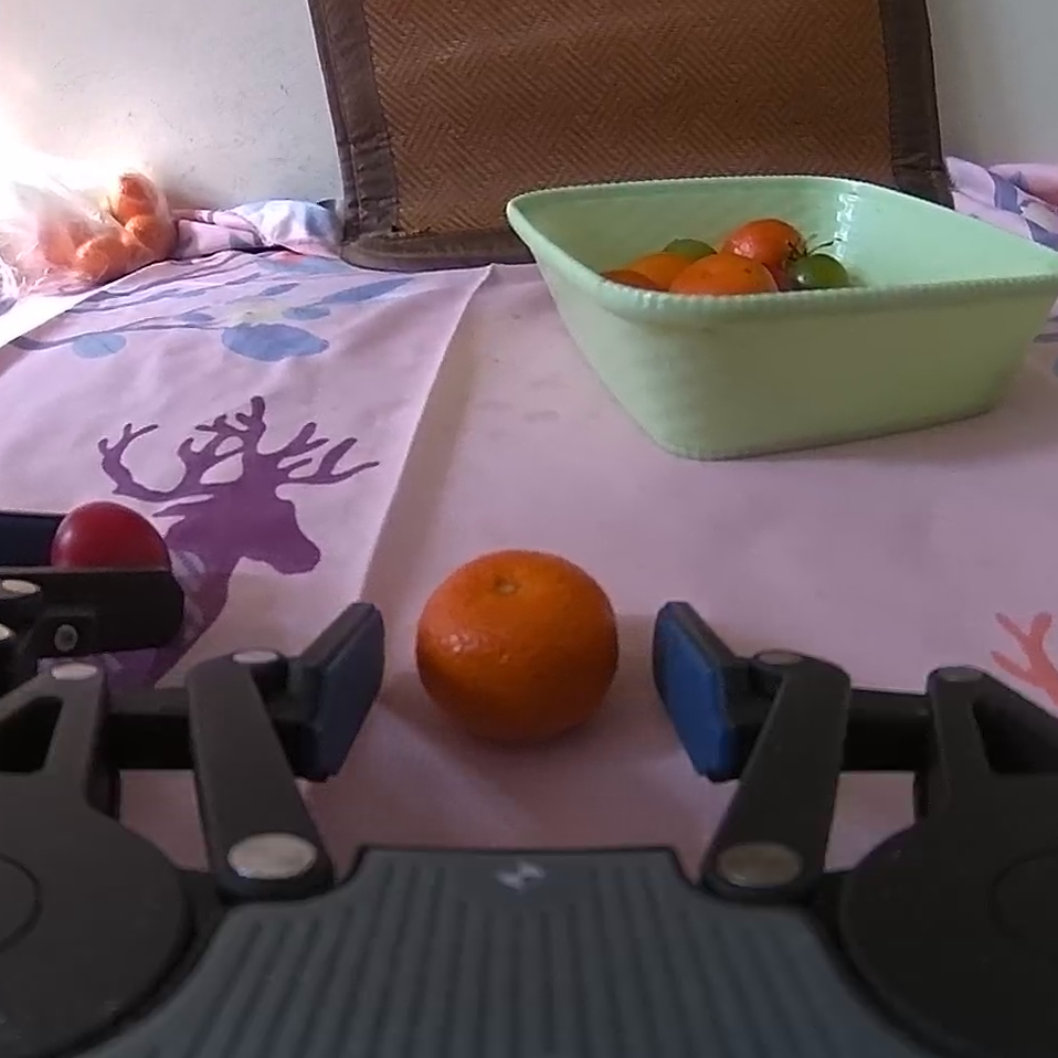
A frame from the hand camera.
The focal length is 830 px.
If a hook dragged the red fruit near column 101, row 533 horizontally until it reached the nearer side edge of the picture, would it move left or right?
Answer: left
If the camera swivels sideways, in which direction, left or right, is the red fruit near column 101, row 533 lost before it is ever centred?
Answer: right
